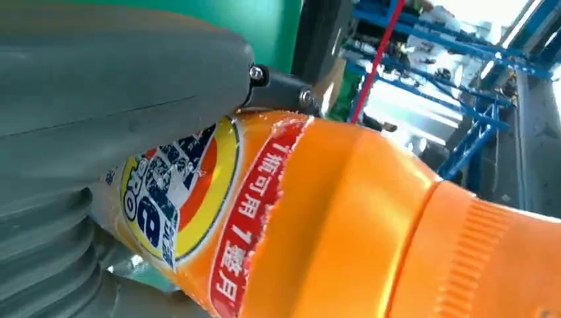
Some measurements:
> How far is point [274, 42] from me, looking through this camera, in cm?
67.5 centimetres
